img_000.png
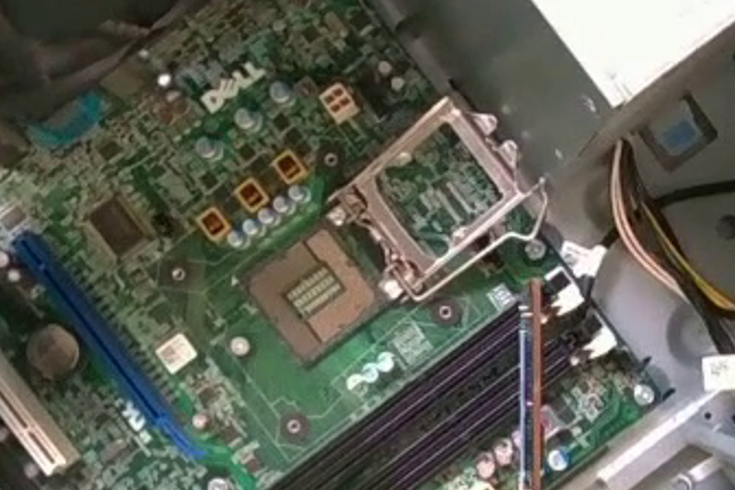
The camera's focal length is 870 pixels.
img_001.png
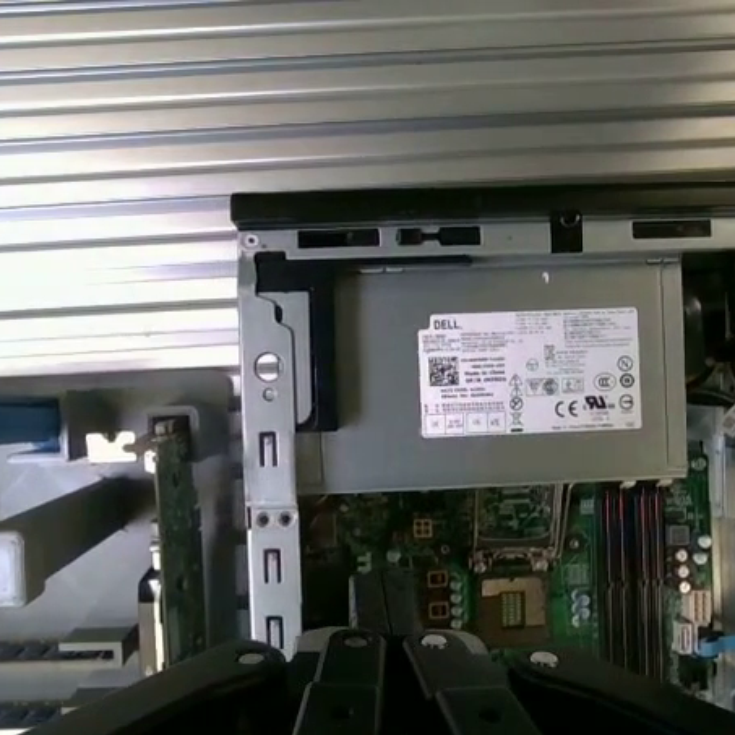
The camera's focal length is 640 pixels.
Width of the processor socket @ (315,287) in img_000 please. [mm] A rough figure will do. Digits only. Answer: 40
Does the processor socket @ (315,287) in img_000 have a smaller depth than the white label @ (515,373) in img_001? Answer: no
